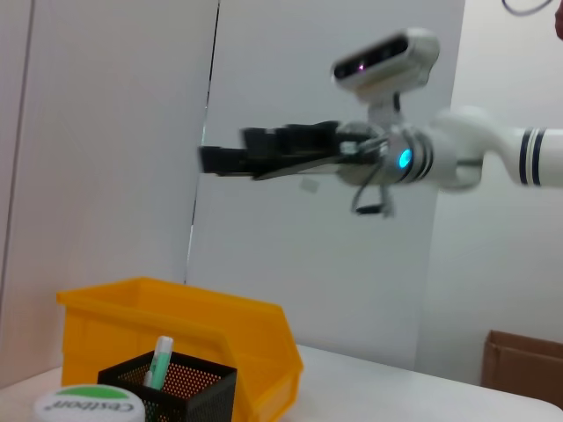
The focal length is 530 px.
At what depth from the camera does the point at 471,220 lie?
2631mm

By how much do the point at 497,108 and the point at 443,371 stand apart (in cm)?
129.7

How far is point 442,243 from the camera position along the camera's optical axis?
266.9 cm

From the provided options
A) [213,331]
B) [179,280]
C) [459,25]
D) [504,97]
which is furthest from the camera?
[504,97]

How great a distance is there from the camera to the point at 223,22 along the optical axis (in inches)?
36.00

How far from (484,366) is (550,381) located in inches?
11.15

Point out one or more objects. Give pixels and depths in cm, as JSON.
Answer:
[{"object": "brown cardboard box", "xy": [521, 359], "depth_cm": 222.8}]

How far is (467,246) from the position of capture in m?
2.635

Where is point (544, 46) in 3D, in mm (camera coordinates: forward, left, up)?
(2479, -1234, 769)

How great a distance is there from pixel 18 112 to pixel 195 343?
0.299 meters

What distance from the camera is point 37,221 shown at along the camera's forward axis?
0.591m

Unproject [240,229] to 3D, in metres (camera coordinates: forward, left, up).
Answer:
(0.912, 0.060, -0.028)

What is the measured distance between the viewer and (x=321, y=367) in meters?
0.761

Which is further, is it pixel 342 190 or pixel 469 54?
pixel 469 54

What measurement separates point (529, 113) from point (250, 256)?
2.090 meters

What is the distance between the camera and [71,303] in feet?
1.679

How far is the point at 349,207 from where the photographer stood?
2.811 ft

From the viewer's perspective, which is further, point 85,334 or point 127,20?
point 127,20
